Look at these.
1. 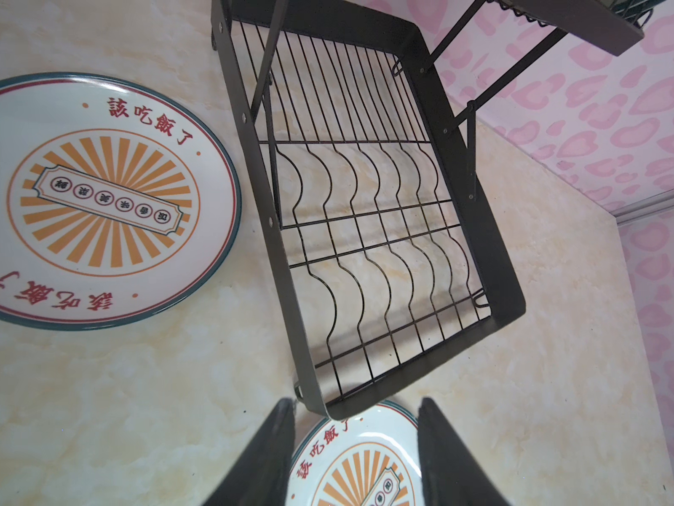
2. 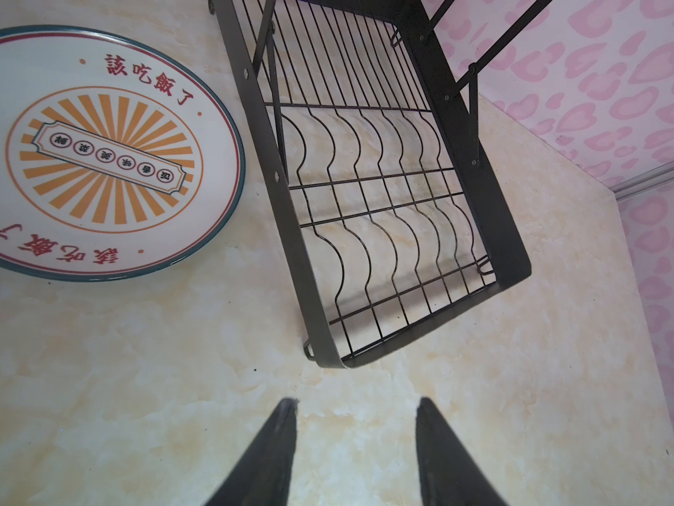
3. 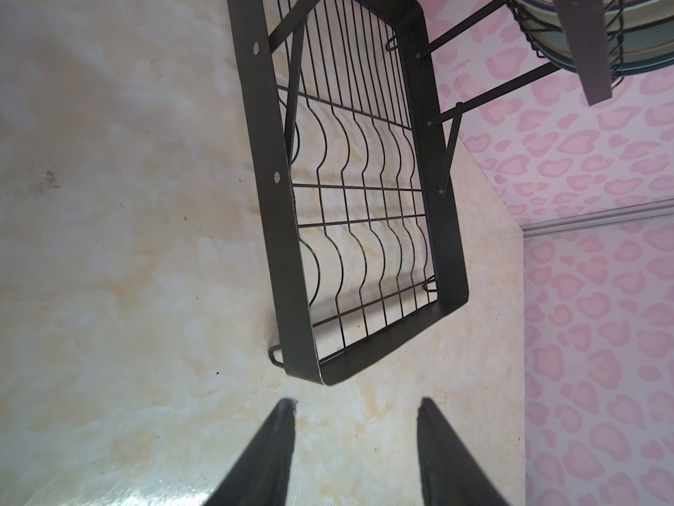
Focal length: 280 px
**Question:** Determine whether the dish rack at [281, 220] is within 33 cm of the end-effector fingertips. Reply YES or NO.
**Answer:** YES

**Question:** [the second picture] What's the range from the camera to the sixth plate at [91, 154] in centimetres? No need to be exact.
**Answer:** 23

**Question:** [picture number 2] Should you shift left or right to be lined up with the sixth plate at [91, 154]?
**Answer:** left

